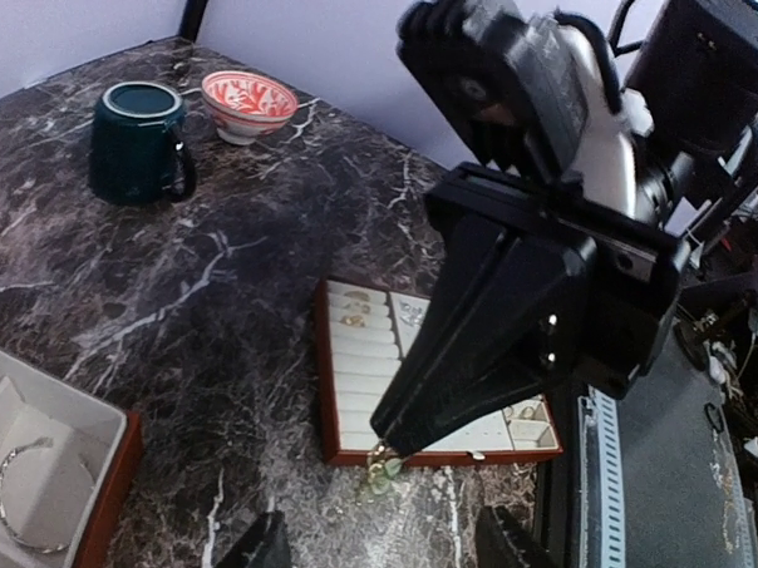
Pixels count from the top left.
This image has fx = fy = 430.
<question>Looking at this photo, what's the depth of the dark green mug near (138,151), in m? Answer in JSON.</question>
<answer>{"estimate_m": 0.30}</answer>
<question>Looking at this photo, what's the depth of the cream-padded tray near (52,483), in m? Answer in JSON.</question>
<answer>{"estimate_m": 0.18}</answer>
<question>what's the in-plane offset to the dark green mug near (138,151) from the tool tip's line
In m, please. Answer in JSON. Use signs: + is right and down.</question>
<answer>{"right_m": -0.20, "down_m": -0.08}</answer>
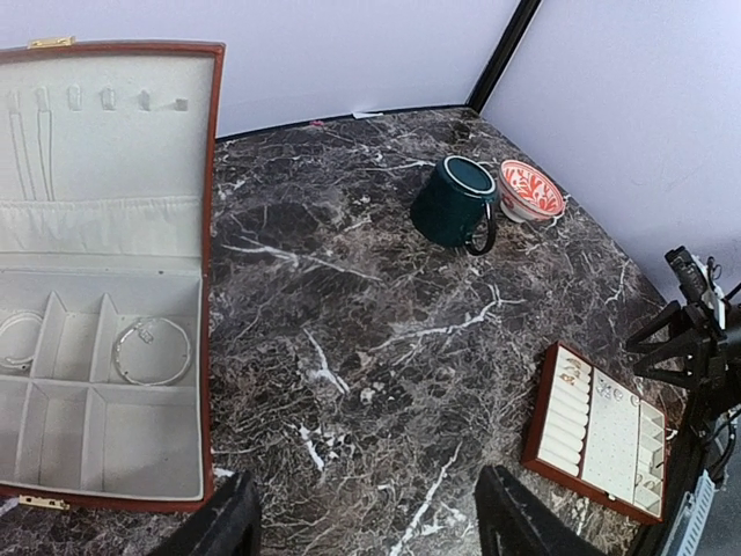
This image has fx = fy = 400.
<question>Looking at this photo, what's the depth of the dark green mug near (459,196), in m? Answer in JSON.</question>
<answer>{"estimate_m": 0.44}</answer>
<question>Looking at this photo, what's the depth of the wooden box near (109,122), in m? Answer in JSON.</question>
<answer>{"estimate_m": 0.22}</answer>
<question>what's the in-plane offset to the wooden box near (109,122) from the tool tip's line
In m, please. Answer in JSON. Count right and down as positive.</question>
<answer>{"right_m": -0.17, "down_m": -0.10}</answer>
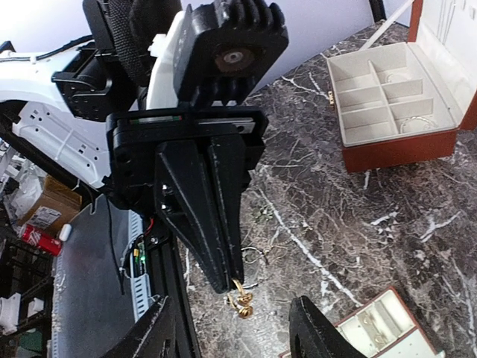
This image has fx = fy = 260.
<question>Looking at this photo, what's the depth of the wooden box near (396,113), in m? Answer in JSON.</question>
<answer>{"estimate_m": 0.34}</answer>
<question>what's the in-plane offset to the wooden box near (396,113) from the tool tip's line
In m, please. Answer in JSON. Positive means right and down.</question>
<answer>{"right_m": 0.26, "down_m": -0.04}</answer>
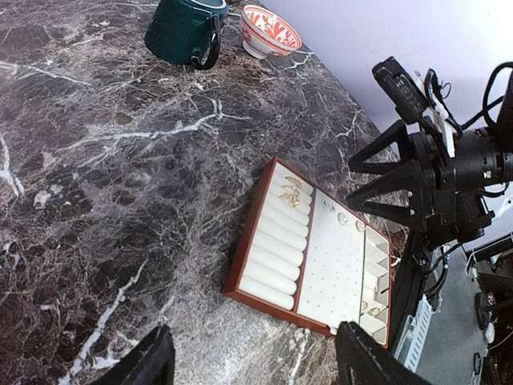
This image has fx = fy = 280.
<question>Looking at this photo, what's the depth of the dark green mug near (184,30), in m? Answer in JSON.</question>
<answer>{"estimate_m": 0.28}</answer>
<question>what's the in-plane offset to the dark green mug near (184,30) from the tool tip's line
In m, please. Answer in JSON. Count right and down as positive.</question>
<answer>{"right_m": -0.08, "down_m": -0.15}</answer>
